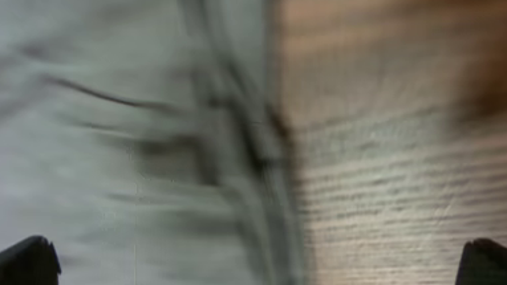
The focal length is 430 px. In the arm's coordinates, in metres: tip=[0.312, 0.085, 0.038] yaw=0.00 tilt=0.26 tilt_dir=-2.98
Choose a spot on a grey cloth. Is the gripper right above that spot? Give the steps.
Grey cloth: at (53, 113)
Where the gripper would land: (295, 148)
Offset right in the picture ≈ -0.090 m
Offset up in the picture ≈ -0.001 m
Picture right, in the arm's axes = (cos(yaw), sin(yaw)) = (cos(0.00), sin(0.00)) = (1.000, 0.000)
Picture up, in the arm's axes = (-sin(yaw), cos(yaw)) = (0.000, 1.000)
Move = offset right · picture right + offset up · picture up = -0.090 · (1.000, 0.000) + (-0.001) · (0.000, 1.000) = (-0.090, -0.001) m
New position = tip + move = (0.312, 0.085) + (-0.090, -0.001) = (0.222, 0.084) m
Distance to move = √((-0.090)² + (-0.001)²) = 0.090 m
Lined up (within 0.02 m)? 0.090 ≥ 0.02, so no
